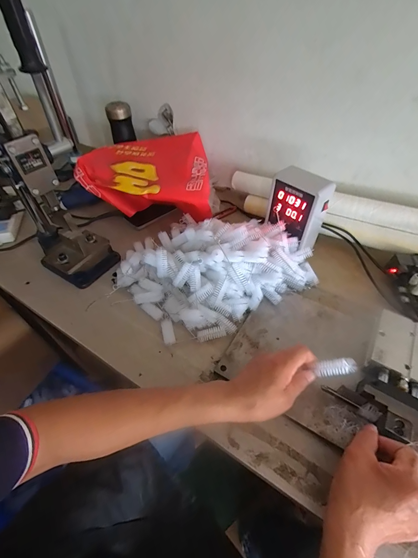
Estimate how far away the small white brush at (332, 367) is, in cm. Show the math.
Edges: (312, 370), (357, 365)
Physical size across the line of sight ≈ 6.2 cm
Size in the image = √((357 - 312)² + (370 - 365)²) = 45 px
Focal length ≈ 270 px
Distance from the camera = focal length × physical size / size in the image = 270 × 6.2 / 45 = 37.2 cm
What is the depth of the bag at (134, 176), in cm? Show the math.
Edges: (75, 179), (207, 160)
Physical size across the line of sight ≈ 35.4 cm
Size in the image = √((207 - 75)² + (179 - 160)²) = 133 px
Distance from the camera = focal length × physical size / size in the image = 270 × 35.4 / 133 = 71.9 cm
